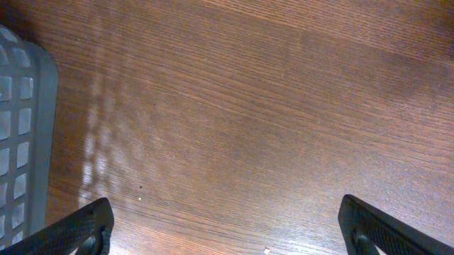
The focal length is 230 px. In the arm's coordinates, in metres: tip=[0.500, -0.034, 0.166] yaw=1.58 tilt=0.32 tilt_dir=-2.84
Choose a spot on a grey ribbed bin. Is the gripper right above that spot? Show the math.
Grey ribbed bin: pixel (29, 75)
Spot straight below the gripper: (240, 135)
Gap right in the picture ~ -0.208 m
Gap up in the picture ~ 0.062 m
Picture right, in the arm's axes = (cos(yaw), sin(yaw)) = (cos(1.58), sin(1.58)) = (-0.009, 1.000)
Picture up, in the arm's axes = (-sin(yaw), cos(yaw)) = (-1.000, -0.009)
Move = gap right * picture right + gap up * picture up = -0.208 * (-0.009, 1.000) + 0.062 * (-1.000, -0.009) = (-0.060, -0.209) m
New position = tip + move = (0.500, -0.034) + (-0.060, -0.209) = (0.440, -0.243) m
Distance to move = sqrt((-0.060)**2 + (-0.209)**2) = 0.217 m
Lined up (within 0.02 m)? 0.217 >= 0.02, so no
